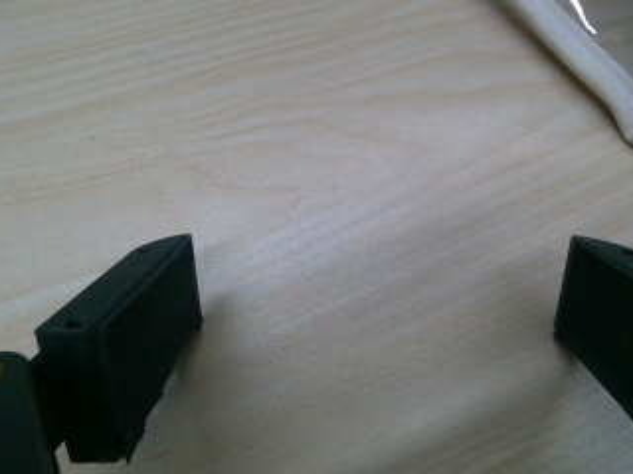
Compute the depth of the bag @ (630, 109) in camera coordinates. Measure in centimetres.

12.3

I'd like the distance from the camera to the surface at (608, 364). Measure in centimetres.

7.7

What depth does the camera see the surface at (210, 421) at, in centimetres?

9.6

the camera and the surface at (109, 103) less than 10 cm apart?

no

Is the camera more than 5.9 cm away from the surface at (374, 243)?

yes

